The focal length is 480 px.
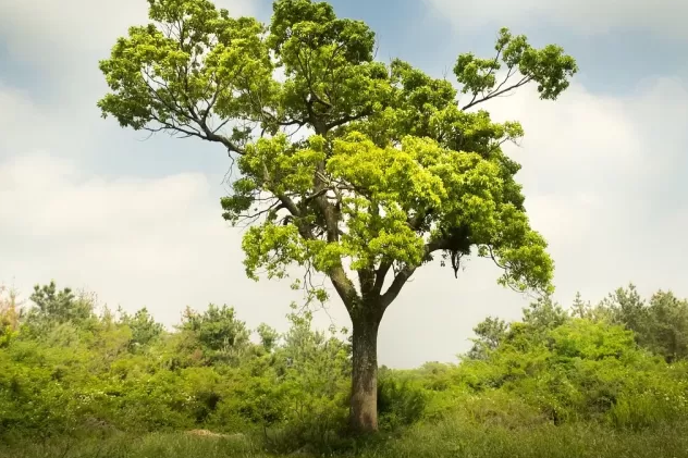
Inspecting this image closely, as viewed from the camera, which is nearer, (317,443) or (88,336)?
(317,443)

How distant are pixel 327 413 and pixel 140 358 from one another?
11.9 metres

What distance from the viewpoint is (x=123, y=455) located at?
846 cm

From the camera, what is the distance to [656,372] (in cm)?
1708

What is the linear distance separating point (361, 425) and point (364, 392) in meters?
0.94

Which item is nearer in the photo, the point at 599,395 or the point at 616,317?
the point at 599,395

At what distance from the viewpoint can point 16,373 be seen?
14.7m

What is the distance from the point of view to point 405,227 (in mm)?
12500

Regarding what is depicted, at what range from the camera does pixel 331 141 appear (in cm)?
1645

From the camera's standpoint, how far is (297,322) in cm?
1445

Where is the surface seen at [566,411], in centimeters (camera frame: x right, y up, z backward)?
(683, -559, -1456)

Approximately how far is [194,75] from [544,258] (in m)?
12.9

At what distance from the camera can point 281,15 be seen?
1591 cm

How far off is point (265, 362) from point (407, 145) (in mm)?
19939

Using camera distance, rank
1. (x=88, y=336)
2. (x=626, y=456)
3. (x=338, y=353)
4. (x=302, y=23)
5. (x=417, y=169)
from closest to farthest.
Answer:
(x=626, y=456) → (x=417, y=169) → (x=302, y=23) → (x=338, y=353) → (x=88, y=336)

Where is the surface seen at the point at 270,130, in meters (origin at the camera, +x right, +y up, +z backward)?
(-2.75, 3.74, -18.14)

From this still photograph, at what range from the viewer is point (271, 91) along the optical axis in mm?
16578

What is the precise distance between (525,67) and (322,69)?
21.8 feet

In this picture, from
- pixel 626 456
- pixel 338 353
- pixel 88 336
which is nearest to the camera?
pixel 626 456

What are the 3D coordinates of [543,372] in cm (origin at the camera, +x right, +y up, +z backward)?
(756, -541, -1796)

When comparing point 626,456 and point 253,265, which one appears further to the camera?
point 253,265

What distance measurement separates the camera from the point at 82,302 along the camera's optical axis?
48.7 metres

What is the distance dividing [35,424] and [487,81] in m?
16.7
